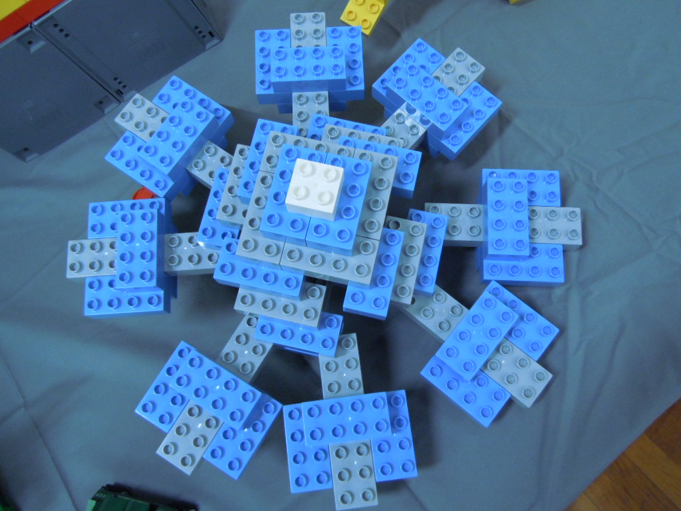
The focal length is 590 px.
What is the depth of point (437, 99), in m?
0.49
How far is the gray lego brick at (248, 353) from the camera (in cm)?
47.3
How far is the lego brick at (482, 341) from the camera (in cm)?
45.7
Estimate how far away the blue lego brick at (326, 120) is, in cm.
49.8
